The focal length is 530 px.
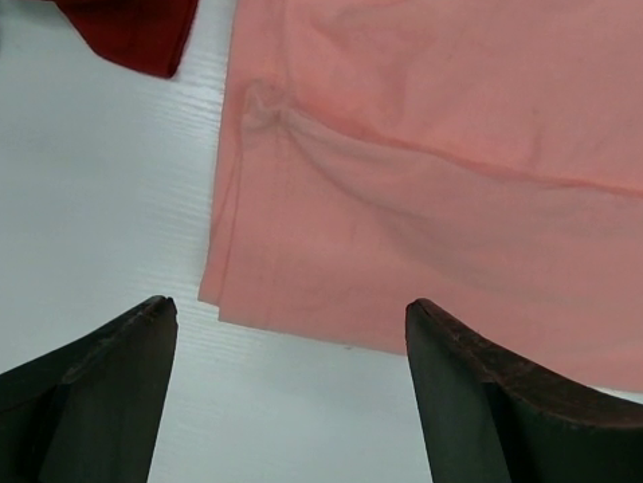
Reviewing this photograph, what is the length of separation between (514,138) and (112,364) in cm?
22.3

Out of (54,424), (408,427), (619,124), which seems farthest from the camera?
(408,427)

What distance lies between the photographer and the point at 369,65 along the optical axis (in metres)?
0.261

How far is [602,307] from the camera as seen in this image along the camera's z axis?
268 millimetres

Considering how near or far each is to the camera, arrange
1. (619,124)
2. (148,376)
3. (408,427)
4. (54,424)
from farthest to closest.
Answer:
(408,427) → (619,124) → (148,376) → (54,424)

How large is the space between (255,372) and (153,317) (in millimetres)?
166

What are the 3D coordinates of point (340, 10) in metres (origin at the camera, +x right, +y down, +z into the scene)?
(0.009, -0.113, 0.258)

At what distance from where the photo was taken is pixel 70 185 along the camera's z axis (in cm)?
27.9

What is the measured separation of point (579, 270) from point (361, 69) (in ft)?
0.487

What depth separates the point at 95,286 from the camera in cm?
28.6

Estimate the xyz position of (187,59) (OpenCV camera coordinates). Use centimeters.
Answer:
(-6.8, -9.3, 26.7)

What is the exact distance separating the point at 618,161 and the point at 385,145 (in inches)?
4.51

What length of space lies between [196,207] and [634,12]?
234mm

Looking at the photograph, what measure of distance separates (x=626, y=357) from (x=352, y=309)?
144 millimetres

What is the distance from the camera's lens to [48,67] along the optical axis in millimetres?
270

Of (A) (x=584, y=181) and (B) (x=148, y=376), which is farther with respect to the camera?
(A) (x=584, y=181)

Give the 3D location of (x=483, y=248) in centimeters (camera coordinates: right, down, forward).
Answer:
(8.1, 0.4, 26.5)

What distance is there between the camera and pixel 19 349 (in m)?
0.293

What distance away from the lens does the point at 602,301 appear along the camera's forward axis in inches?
10.53

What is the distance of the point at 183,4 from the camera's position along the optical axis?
0.844ft

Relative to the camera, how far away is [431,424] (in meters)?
0.124

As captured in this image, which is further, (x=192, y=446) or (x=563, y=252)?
(x=192, y=446)
